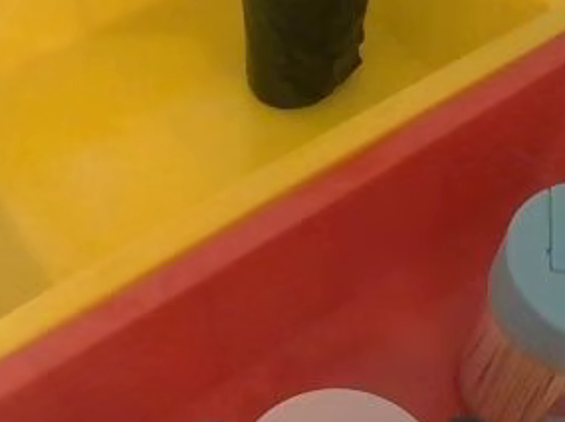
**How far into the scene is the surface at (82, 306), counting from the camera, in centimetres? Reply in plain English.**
Approximately 20.8 cm.

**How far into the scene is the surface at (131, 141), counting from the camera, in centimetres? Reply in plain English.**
Approximately 33.3 cm.

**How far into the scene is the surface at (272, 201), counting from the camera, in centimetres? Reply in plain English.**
Approximately 22.8 cm.

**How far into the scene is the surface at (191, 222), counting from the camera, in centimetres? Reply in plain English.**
Approximately 22.3 cm.

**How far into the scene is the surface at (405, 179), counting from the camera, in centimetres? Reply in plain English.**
Approximately 24.6 cm.

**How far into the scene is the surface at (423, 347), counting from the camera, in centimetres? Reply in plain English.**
Approximately 27.3 cm.

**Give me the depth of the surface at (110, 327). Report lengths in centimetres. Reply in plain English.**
Close to 20.5 cm.

